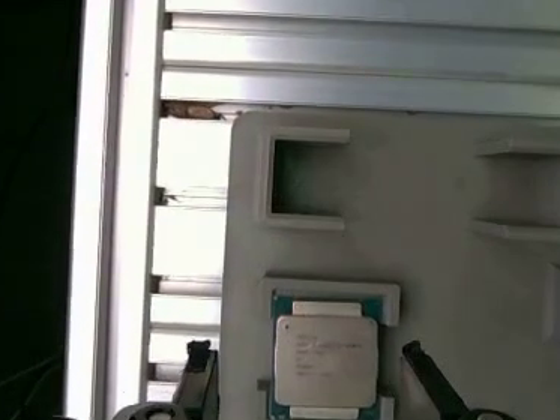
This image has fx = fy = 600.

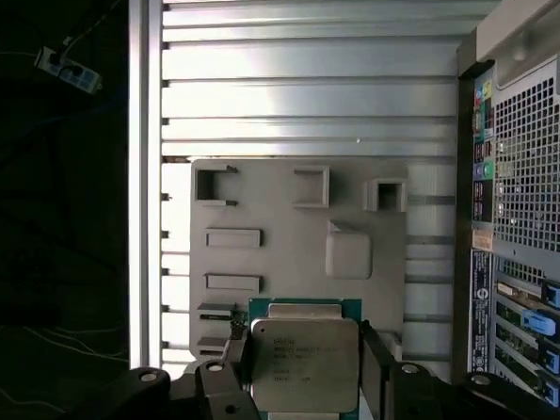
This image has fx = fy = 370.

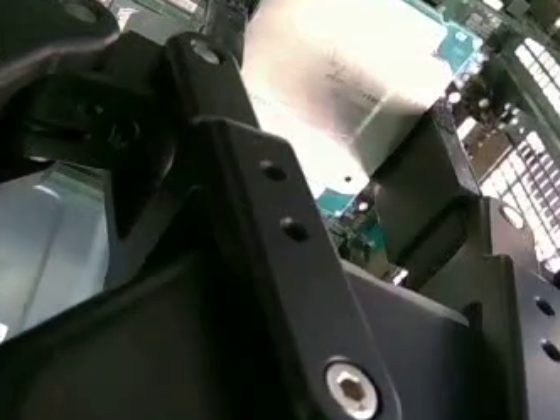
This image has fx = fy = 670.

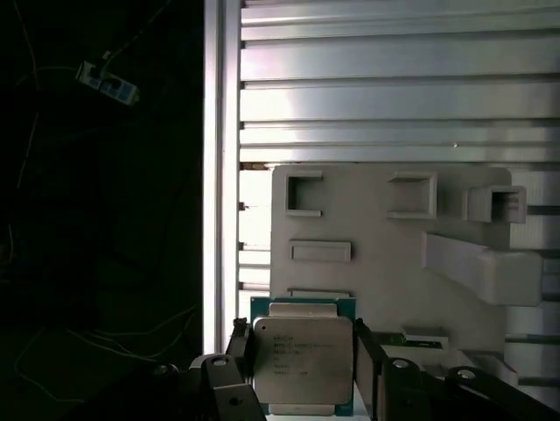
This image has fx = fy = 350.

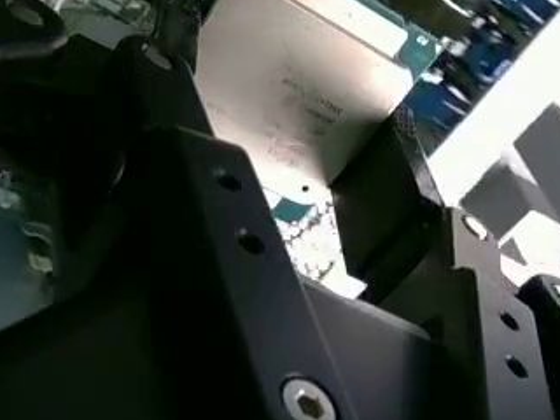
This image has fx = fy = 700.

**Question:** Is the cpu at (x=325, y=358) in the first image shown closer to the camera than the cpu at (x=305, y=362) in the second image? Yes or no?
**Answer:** No.

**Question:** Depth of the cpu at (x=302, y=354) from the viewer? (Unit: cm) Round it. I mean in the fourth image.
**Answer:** Around 15 centimetres.

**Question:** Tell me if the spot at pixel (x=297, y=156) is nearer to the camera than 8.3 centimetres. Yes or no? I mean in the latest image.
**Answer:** No.

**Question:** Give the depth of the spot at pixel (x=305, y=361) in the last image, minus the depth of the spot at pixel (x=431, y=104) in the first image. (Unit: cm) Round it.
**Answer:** -19 centimetres.

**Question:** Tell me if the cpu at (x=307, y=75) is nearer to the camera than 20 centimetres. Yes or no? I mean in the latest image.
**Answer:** Yes.

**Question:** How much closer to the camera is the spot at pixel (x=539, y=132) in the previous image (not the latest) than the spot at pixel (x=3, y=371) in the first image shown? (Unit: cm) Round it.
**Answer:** 80 centimetres.

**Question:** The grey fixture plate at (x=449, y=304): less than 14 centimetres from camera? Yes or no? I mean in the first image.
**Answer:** No.

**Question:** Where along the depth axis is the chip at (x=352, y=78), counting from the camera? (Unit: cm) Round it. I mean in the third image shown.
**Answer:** Around 14 centimetres.

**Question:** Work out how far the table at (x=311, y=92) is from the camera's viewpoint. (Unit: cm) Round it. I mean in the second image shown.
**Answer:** Around 38 centimetres.

